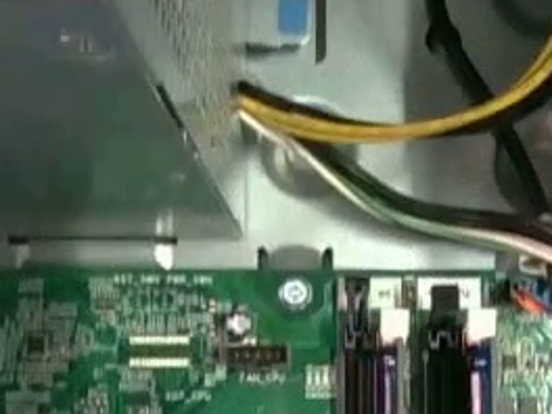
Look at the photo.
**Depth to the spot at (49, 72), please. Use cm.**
~9.8 cm.

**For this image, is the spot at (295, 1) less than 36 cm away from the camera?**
Yes.

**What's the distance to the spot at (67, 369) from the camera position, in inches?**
~8.3 in.

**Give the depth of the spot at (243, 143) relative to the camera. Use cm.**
~22.7 cm.

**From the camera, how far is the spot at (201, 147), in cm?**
~14.2 cm.

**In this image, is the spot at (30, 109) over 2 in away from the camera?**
Yes.

